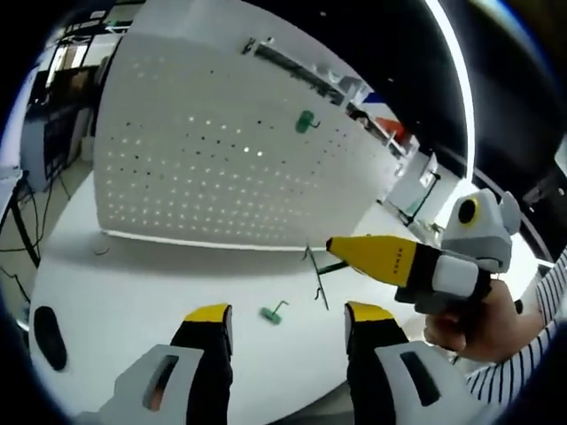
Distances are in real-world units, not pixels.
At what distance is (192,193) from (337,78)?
2.779 meters

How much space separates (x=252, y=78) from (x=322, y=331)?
0.481 meters

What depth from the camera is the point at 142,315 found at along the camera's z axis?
200 millimetres

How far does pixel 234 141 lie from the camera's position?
28.0 cm

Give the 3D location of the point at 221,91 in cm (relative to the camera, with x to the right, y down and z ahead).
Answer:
(-9.3, -18.2, 21.9)

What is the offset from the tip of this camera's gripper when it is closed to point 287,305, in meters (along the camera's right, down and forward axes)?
(0.006, 0.136, 0.243)

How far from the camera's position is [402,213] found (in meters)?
1.968

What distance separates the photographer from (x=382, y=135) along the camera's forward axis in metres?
3.068

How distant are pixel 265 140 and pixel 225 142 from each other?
6.8cm

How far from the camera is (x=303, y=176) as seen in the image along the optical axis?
15.17 inches

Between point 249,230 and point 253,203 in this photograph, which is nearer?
point 253,203

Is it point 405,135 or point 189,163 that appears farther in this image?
point 405,135

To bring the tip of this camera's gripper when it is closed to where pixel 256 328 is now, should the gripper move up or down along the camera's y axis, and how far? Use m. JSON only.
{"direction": "down", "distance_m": 0.148}

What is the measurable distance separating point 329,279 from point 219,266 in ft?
0.989

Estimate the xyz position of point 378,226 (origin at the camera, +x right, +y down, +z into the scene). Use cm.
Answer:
(64.1, 6.6, 119.1)

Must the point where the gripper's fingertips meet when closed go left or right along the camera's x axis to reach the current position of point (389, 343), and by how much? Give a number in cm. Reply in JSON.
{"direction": "right", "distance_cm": 4.7}

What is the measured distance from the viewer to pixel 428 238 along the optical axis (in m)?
2.502

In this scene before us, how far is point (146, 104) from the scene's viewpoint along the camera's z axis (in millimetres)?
178

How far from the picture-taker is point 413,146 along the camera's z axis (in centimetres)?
380.2

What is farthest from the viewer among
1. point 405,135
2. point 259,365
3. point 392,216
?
point 405,135

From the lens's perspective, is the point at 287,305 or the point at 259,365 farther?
the point at 287,305

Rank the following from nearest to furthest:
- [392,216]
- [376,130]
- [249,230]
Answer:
[249,230], [392,216], [376,130]

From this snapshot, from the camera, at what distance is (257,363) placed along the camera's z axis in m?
0.233

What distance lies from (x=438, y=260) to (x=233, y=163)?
0.308 metres

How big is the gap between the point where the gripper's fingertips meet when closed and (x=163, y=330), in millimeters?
236

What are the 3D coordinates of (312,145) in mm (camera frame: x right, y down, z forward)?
(51, -137, 344)
